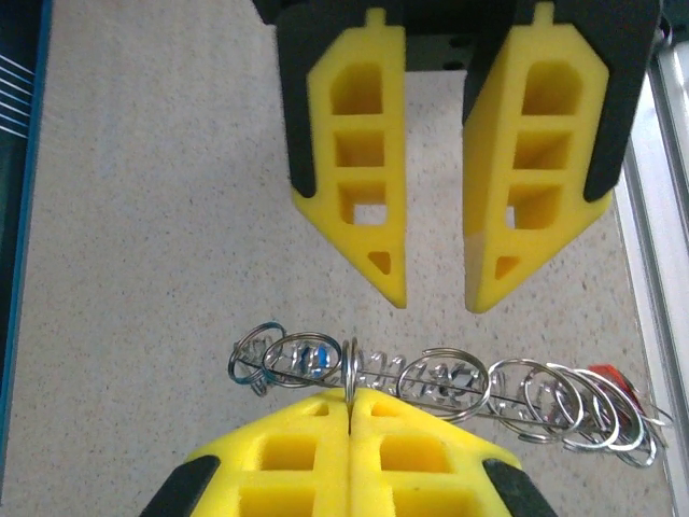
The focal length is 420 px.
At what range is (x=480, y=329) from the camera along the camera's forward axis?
349 mm

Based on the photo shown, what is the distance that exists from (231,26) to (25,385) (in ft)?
1.72

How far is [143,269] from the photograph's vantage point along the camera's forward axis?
1.622ft

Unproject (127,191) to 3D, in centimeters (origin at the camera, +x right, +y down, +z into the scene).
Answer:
(-27.4, -8.4, 52.7)

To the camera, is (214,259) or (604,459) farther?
(214,259)

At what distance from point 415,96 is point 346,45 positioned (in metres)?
0.35

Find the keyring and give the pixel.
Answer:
(453,379)

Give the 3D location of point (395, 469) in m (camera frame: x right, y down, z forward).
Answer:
(0.009, 0.037, 0.073)

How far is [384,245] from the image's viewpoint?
9.5 centimetres

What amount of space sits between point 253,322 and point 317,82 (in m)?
0.37

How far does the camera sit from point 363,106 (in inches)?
3.82

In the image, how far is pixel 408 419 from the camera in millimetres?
75

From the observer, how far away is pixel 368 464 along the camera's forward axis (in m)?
0.06

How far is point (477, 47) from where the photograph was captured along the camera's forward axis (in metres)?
0.12

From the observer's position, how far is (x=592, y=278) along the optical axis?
0.33 meters

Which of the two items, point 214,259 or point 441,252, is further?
point 214,259

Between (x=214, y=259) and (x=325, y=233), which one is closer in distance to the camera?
(x=325, y=233)

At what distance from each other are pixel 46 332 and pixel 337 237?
0.59 m
